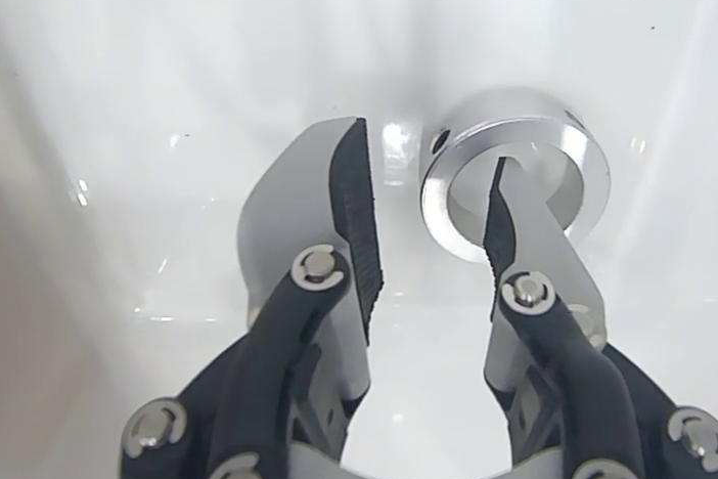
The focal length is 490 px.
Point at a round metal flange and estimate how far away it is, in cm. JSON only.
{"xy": [525, 125], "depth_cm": 12.2}
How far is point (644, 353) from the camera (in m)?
0.192
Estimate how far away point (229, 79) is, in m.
0.123
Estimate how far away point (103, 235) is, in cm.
14.7
